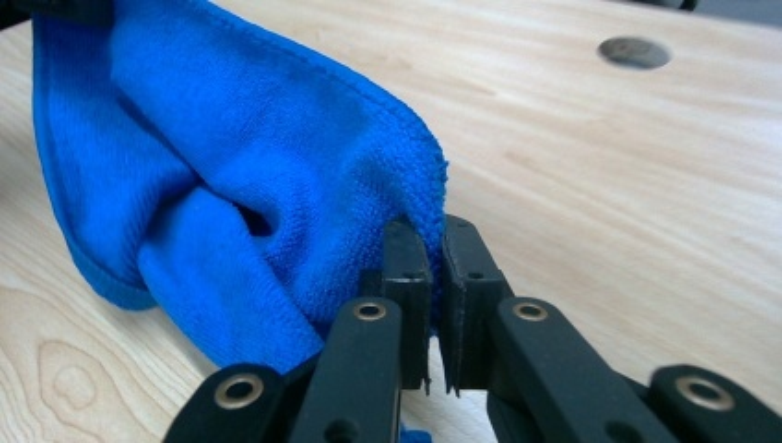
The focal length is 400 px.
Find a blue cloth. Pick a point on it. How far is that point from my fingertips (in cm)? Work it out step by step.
Where the fingertips would meet: at (421, 244), depth ≈ 11.2 cm
Blue cloth: at (235, 159), depth ≈ 17.4 cm
Forward = object depth - fingertip depth = 17.4 - 11.2 = 6.2 cm
Right of the fingertips ≈ -7.6 cm
Down from the fingertips ≈ -3.3 cm
Total distance = √(forward² + right² + down²) = √(6.2² + (-7.6)² + (-3.3)²) = 10.3 cm
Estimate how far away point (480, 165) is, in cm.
23.6
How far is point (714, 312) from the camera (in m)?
0.168
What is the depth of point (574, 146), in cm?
24.1
